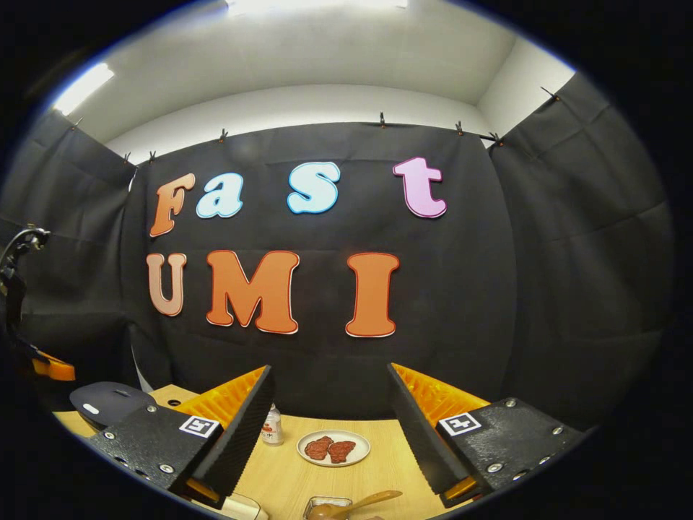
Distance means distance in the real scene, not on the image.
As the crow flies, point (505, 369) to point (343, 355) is 0.663 metres.
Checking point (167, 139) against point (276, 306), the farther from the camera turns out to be point (167, 139).
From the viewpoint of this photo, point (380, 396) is 0.682 metres away.
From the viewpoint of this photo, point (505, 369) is 0.650 metres away.
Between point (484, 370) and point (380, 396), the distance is 0.411 metres.
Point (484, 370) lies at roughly 0.665 metres from the camera.
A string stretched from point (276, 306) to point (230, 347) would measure 0.277 metres.
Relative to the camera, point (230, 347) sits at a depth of 0.744 metres.
